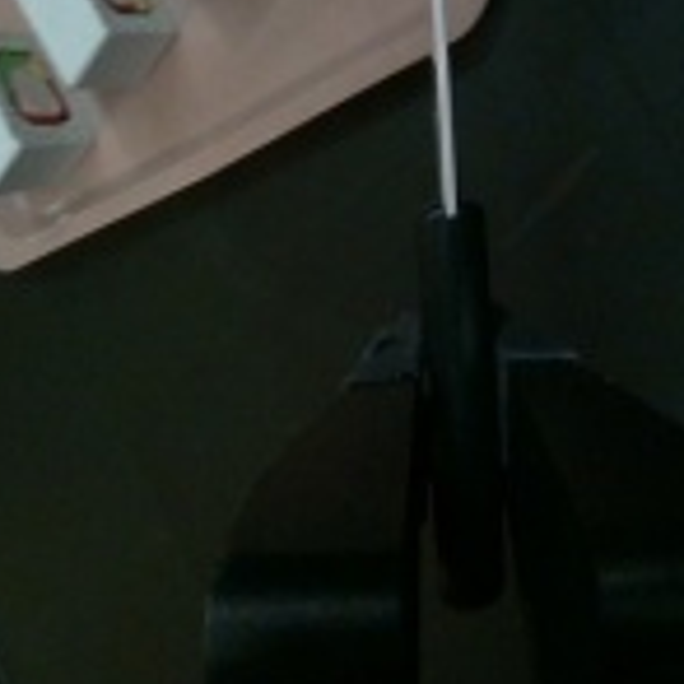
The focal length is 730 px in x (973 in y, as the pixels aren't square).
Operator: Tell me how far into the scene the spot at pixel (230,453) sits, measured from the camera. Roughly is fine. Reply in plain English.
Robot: Somewhere near 294 mm.
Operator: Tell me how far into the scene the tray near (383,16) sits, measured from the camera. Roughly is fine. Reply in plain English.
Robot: Somewhere near 241 mm.
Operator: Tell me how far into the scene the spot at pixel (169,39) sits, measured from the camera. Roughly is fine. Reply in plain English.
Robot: Somewhere near 269 mm.
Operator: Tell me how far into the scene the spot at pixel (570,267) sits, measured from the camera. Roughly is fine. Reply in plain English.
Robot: Somewhere near 236 mm.
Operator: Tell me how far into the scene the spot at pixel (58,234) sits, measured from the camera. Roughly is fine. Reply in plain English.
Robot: Somewhere near 304 mm.
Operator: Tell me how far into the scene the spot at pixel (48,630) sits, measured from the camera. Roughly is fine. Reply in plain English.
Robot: Somewhere near 341 mm.
